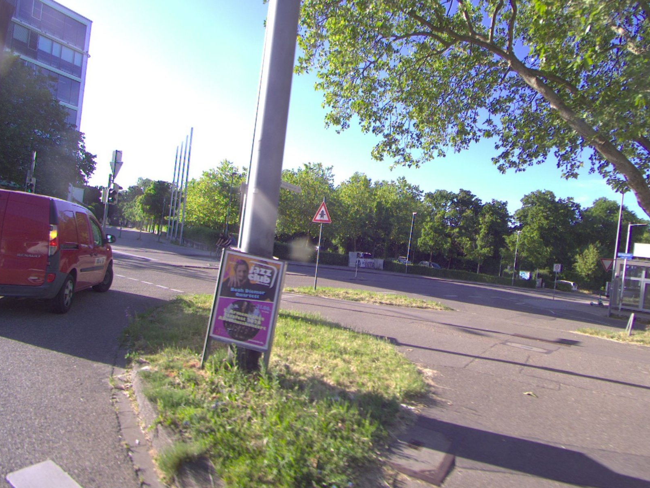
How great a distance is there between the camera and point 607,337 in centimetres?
1127

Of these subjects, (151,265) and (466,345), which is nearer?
(466,345)

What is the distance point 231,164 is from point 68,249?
206 ft

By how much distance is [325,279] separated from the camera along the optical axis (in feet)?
75.3

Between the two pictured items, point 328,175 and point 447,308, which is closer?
point 447,308

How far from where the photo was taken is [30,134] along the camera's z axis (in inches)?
1584

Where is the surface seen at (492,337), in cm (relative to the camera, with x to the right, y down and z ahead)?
(373, 201, 866)

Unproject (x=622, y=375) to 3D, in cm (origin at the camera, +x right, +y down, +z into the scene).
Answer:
(484, 206, 618)

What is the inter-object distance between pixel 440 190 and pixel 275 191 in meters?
76.6

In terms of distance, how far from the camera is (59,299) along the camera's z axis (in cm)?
625

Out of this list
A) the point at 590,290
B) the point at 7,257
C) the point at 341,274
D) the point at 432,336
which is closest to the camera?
the point at 7,257

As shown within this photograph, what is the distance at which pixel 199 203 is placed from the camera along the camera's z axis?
64767 millimetres

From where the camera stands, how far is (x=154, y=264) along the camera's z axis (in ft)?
60.3

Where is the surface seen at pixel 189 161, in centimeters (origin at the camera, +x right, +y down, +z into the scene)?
(-1185, -695, 3625)

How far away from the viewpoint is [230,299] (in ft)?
13.2

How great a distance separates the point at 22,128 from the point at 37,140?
2.32 m

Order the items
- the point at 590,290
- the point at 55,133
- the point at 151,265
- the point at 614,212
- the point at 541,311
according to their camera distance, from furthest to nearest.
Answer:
the point at 614,212
the point at 590,290
the point at 55,133
the point at 541,311
the point at 151,265

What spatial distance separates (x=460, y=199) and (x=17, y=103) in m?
64.3

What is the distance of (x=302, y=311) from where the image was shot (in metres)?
9.75

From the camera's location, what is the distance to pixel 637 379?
19.7ft

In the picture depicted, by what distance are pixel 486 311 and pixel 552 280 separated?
55524 millimetres

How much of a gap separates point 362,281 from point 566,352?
59.7ft

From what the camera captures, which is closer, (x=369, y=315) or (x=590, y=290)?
(x=369, y=315)
